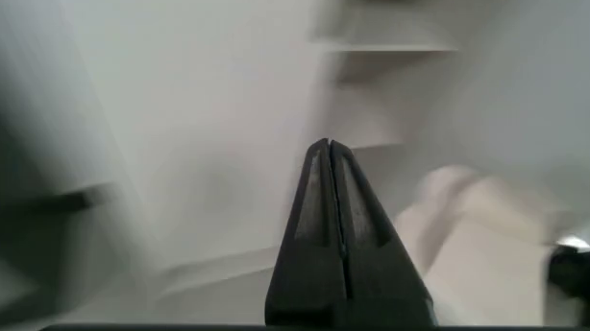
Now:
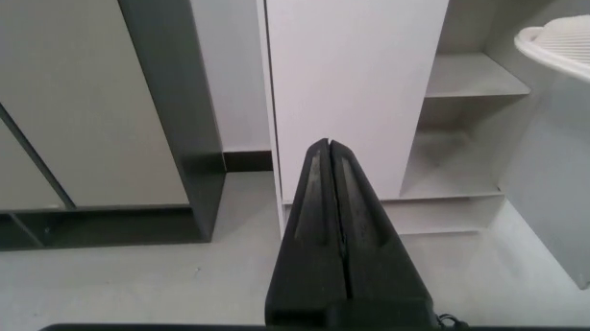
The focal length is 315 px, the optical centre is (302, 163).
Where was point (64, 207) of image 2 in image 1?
out of view
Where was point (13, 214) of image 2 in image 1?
out of view
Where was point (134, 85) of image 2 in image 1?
out of view
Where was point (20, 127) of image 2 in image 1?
out of view
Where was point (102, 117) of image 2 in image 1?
out of view
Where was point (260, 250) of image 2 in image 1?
out of view
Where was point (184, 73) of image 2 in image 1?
out of view
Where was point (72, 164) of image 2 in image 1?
out of view
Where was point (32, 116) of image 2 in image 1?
out of view
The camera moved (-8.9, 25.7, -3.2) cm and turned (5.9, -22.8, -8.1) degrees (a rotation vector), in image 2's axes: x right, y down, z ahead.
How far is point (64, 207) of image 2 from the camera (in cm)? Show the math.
Same point in image 1: out of view, so can't triangulate
Estimated depth ≈ 55.8 cm
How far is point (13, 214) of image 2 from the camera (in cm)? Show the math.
Same point in image 1: out of view, so can't triangulate
Estimated depth ≈ 56.9 cm
